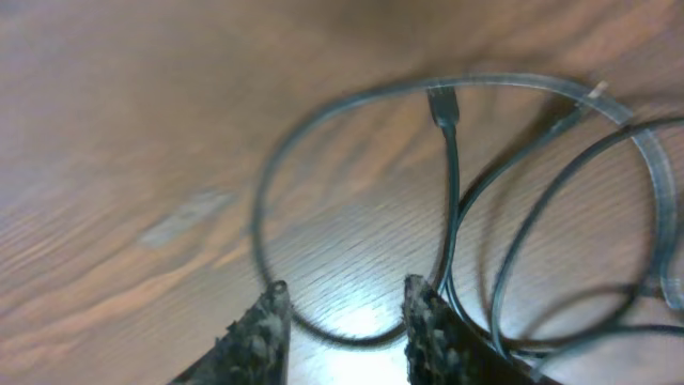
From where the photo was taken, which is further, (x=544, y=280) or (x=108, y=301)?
(x=108, y=301)

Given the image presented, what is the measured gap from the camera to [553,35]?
197 millimetres

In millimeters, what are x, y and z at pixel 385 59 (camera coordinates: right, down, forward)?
(29, -82, 215)

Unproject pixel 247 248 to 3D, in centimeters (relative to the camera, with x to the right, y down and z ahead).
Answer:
(-6.6, 4.2, 25.1)

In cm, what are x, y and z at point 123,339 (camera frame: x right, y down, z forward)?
(-17.7, 12.2, 28.3)

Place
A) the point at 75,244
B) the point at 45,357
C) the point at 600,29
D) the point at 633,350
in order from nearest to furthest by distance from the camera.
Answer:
the point at 600,29
the point at 633,350
the point at 75,244
the point at 45,357

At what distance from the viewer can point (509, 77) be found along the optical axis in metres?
0.204

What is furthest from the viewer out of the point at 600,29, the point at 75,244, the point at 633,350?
the point at 75,244

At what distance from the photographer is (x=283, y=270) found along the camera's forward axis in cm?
24.8

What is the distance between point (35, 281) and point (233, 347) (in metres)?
0.333

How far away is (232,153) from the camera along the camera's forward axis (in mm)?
243

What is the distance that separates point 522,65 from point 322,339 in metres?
0.222

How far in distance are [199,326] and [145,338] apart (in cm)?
5.1

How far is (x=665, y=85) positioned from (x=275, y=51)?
0.228 meters

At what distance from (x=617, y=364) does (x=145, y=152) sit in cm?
34.9

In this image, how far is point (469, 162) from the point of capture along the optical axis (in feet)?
0.706

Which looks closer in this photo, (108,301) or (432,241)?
(432,241)

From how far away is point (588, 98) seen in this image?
0.199 metres

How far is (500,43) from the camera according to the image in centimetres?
20.3

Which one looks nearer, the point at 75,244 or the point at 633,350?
the point at 633,350

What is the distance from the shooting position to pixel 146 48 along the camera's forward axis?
24.3cm

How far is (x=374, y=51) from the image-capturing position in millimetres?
216

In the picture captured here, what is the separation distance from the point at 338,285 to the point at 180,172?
0.140 m
